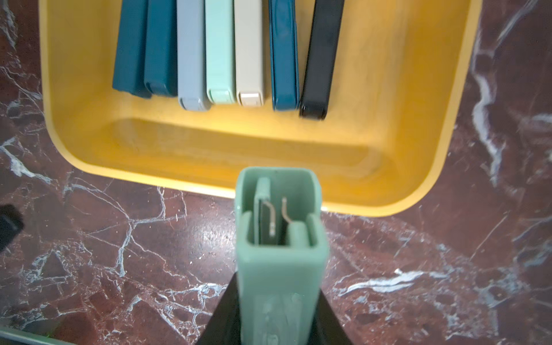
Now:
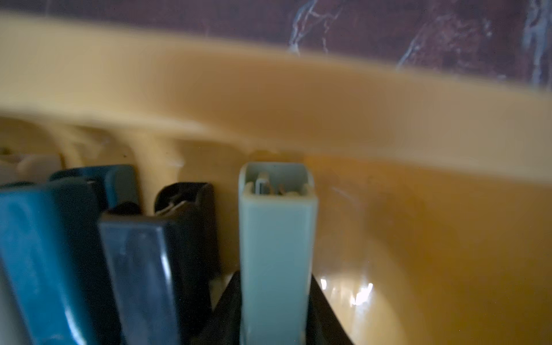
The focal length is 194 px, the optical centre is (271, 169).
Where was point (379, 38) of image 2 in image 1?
out of view
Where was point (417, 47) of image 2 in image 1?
out of view
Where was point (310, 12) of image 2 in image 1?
out of view
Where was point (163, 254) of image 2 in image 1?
out of view
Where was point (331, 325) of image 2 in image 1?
on the gripper
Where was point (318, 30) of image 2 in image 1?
out of view
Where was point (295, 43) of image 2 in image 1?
out of view
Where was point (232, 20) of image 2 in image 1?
out of view
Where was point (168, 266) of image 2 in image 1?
out of view
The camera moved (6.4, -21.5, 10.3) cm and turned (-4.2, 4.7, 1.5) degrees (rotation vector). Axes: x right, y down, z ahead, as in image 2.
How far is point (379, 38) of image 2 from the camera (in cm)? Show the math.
Same point in image 1: out of view, so can't triangulate
Depth by eye ≈ 8.2 cm
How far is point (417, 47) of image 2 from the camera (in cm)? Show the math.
Same point in image 1: out of view, so can't triangulate
Depth by eye ≈ 8.2 cm
